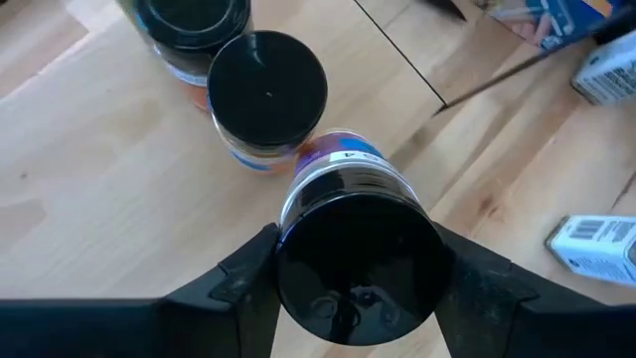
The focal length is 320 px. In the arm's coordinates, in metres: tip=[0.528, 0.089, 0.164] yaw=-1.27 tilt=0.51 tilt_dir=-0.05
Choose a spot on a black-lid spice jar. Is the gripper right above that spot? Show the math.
Black-lid spice jar: pixel (350, 224)
Where the gripper would land: (350, 237)
Error right in the image: about -0.008 m
Error up in the image: about 0.006 m
Image right, in the arm's axes = (cos(yaw), sin(yaw)) = (cos(-1.27), sin(-1.27)) = (0.296, -0.955)
Image up, in the arm's axes = (-sin(yaw), cos(yaw)) = (0.955, 0.296)
Move = error right * image right + error up * image up = -0.008 * (0.296, -0.955) + 0.006 * (0.955, 0.296) = (0.003, 0.009) m
New position = tip + move = (0.528, 0.089) + (0.003, 0.009) = (0.531, 0.098) m
Distance to move = sqrt(0.003^2 + 0.009^2) = 0.009 m
Lined up (within 0.02 m)? 0.009 < 0.02, so yes
